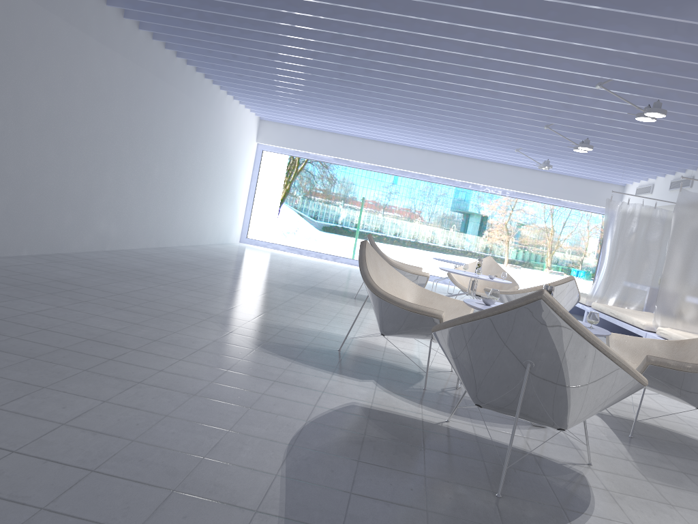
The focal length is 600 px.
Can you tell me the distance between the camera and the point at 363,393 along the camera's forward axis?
3.14 m

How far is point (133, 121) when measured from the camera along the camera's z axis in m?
6.85

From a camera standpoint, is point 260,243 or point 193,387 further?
point 260,243

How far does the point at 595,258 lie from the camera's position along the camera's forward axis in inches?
512

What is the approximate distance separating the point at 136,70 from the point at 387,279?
434 cm

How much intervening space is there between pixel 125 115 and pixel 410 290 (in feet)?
13.8

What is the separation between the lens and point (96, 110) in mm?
6073

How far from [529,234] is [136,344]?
11.2 meters

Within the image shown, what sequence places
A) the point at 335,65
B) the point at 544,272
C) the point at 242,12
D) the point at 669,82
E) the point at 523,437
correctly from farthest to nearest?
the point at 544,272, the point at 335,65, the point at 242,12, the point at 669,82, the point at 523,437

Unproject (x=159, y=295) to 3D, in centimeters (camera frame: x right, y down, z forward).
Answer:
(-149, 26, 476)

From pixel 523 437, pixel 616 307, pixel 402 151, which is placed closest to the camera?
pixel 523 437

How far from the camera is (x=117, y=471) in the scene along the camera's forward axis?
5.90ft

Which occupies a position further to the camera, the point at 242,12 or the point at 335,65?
the point at 335,65

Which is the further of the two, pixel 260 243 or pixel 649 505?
pixel 260 243

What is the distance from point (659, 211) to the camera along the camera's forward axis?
8.45 metres

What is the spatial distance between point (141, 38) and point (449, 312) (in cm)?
483

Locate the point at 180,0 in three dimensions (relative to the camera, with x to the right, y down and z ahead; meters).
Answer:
(-1.52, -2.35, 5.44)

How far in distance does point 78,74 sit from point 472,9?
369 cm

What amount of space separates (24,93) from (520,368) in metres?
4.62

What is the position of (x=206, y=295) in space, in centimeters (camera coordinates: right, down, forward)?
(-121, 29, 515)

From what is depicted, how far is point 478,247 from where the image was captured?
1324 centimetres

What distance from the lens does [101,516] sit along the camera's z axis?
1548mm

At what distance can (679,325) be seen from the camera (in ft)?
20.9
